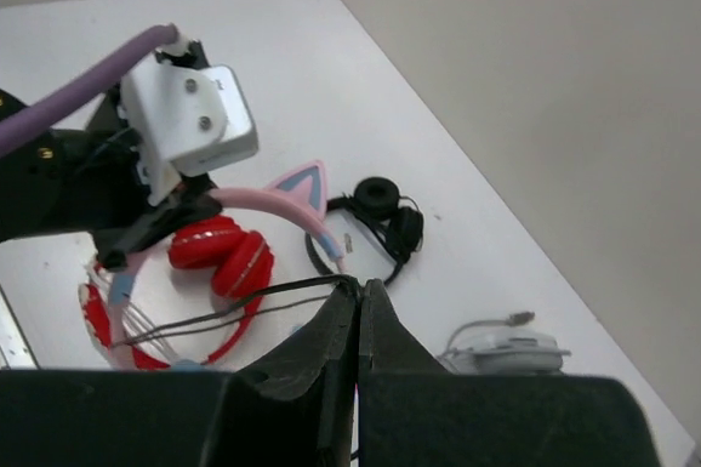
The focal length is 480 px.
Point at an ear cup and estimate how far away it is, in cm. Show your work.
Position in the image: (201, 244)
Edges: (169, 256), (244, 232)
Apparent size = √((244 - 169)² + (256 - 232)²) = 79 px
Actual size ≈ 8.6 cm
Depth = focal length · actual size / apparent size = 480 · 8.6 / 79 = 52.3 cm
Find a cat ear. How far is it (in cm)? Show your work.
Position in the image: (303, 186)
Edges: (296, 200), (316, 160)
Apparent size = √((316 - 296)² + (200 - 160)²) = 45 px
Actual size ≈ 3.6 cm
Depth = focal length · actual size / apparent size = 480 · 3.6 / 45 = 38.4 cm
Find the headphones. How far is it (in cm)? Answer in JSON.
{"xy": [395, 226], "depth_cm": 67.6}
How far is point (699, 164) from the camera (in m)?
0.580
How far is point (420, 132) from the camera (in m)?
0.854
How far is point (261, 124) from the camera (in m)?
0.735
